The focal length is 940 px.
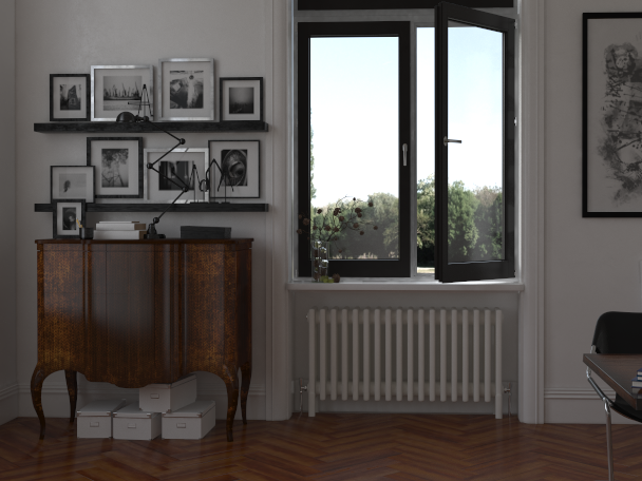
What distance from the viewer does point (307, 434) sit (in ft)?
19.1

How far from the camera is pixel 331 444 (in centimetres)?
553

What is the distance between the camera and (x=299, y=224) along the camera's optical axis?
6.44 metres

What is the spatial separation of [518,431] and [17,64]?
4.07 meters

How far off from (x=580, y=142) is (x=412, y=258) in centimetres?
136

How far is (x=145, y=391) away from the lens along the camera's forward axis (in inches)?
227

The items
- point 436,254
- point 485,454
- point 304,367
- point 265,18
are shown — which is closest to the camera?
point 485,454

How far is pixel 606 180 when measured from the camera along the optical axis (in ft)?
19.5

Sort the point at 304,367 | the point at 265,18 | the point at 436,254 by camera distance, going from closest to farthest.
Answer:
the point at 436,254 < the point at 265,18 < the point at 304,367

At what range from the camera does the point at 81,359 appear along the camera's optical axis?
570cm

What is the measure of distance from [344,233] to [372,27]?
1.42 meters

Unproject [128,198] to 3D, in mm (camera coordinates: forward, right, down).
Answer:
(6304, -1278, -278)

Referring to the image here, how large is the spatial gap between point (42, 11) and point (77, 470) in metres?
3.09

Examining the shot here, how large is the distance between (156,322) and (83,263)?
22.6 inches

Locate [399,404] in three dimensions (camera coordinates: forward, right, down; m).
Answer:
(6.50, 0.55, 1.14)

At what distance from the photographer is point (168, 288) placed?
5.58 meters

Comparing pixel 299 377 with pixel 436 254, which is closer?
pixel 436 254

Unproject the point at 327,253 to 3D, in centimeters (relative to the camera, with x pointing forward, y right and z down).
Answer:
(625, 5, 9)

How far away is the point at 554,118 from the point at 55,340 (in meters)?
3.41

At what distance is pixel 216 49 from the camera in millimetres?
6214

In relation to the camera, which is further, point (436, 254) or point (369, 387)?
point (369, 387)

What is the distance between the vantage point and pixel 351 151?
6412mm
